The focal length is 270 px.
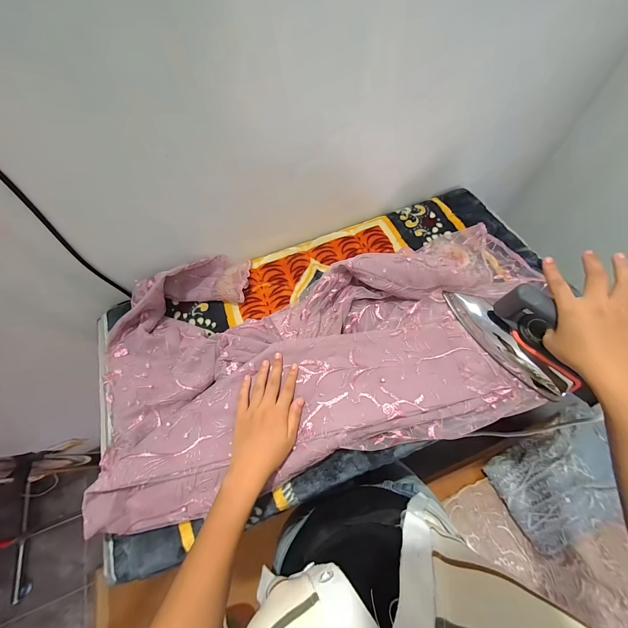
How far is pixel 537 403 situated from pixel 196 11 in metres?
0.755

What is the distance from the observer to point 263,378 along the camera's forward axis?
383 millimetres

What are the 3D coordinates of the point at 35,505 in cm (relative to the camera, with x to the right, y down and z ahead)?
(-124.2, 85.4, 118.6)

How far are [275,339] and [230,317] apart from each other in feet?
0.339

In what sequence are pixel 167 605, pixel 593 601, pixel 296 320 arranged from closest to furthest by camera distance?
1. pixel 167 605
2. pixel 296 320
3. pixel 593 601

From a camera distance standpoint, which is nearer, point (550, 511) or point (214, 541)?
point (214, 541)

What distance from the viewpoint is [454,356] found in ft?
1.285

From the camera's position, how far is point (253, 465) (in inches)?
12.36

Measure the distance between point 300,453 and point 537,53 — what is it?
92.3 cm

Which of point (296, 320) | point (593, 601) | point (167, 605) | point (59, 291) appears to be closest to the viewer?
point (167, 605)

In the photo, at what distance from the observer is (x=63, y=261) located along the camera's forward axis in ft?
1.671

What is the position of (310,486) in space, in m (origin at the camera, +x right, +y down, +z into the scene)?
(-0.004, 0.229, 0.354)

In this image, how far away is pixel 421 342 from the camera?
399 millimetres

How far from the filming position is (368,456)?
0.364 m

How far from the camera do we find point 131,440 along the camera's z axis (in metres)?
0.356

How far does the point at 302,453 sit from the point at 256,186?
1.483 feet

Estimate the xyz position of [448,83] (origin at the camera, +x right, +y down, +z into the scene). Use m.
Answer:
(0.368, -0.629, 0.727)

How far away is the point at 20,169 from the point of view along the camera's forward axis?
0.297 meters

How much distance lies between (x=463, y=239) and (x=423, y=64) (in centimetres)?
60.7

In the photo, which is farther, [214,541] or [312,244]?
[312,244]

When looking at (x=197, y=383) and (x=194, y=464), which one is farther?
(x=197, y=383)

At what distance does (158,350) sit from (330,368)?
0.269 metres

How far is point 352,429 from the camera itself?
348 millimetres
